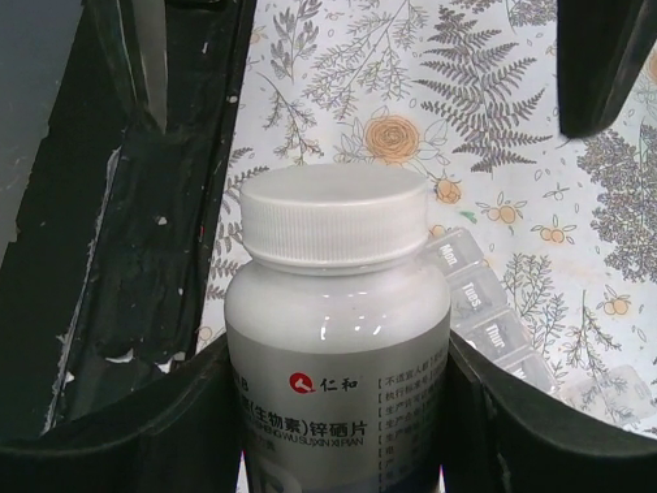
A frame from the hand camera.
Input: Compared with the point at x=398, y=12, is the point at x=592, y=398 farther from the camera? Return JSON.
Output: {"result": false}
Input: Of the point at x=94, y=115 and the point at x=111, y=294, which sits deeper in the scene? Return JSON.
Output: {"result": "point at x=94, y=115"}
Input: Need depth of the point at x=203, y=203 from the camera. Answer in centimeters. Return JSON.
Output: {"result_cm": 35.3}
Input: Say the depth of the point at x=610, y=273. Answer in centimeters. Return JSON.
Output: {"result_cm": 33.3}
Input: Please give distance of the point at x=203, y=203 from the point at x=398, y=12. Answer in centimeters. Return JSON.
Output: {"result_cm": 22.4}
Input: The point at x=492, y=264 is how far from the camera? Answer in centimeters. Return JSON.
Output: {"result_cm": 33.5}
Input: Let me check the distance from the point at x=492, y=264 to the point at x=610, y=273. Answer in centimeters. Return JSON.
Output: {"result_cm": 8.1}
